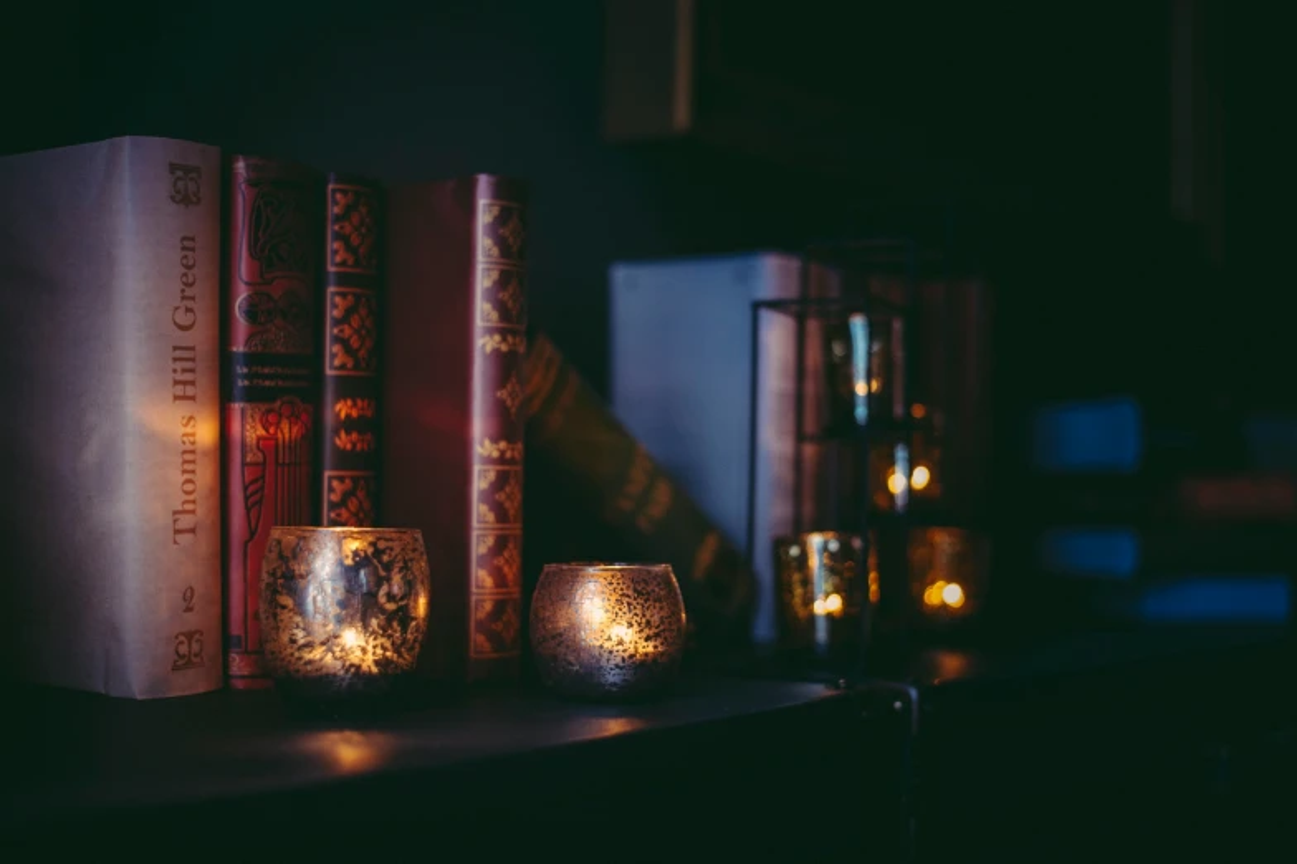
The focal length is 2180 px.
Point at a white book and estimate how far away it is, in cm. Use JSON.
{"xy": [715, 391], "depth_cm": 128.0}
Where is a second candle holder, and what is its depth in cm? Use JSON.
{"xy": [607, 629], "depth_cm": 92.2}
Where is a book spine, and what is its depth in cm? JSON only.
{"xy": [171, 422], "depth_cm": 93.0}
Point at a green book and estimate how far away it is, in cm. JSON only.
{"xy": [632, 495], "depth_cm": 112.0}
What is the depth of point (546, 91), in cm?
136.4
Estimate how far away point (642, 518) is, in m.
1.12
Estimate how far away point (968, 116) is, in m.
1.66
